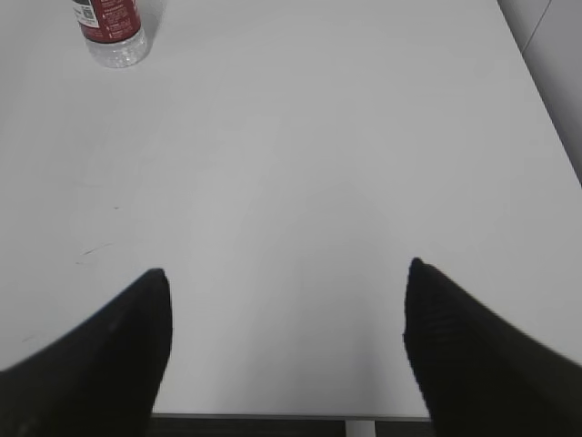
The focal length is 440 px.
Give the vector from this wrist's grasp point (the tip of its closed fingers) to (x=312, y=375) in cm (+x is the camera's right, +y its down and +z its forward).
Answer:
(1.5, 10.0, 20.2)

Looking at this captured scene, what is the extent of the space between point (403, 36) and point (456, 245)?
295 millimetres

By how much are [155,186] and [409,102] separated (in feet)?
0.927

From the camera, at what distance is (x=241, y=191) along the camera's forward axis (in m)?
0.413

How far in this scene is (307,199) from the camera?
0.411 meters

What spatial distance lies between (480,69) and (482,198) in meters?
0.190

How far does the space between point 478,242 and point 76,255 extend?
0.341 m

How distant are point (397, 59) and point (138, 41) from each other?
0.295 metres

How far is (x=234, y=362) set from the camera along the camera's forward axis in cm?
32.6

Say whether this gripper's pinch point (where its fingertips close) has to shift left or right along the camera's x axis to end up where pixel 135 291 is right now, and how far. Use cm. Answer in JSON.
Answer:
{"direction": "left", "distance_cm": 3.5}

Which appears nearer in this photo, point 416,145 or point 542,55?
point 416,145

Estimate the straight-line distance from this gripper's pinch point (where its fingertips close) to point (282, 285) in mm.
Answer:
244

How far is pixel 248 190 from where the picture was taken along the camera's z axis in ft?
1.356

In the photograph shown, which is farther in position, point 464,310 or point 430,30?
point 430,30

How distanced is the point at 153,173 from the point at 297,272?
6.62 inches

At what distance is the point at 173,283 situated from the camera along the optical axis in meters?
0.359

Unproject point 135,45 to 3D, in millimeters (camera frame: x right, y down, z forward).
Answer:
(-171, -171, 490)

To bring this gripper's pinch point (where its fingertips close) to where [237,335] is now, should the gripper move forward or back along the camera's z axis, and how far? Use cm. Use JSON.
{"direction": "forward", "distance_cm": 21.6}

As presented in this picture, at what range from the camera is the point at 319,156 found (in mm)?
441

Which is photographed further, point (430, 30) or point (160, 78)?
point (430, 30)

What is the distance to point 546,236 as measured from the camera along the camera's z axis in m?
0.399

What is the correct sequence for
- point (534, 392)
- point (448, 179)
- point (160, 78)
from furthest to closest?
point (160, 78) → point (448, 179) → point (534, 392)

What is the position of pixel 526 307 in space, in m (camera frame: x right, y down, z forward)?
(0.187, 0.084, 0.360)

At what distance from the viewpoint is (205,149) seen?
439 millimetres

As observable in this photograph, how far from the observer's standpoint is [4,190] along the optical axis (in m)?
0.401

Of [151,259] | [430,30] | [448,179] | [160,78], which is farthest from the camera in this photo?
[430,30]

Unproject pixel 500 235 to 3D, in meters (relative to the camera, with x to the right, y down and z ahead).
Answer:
(0.183, 0.029, 0.397)
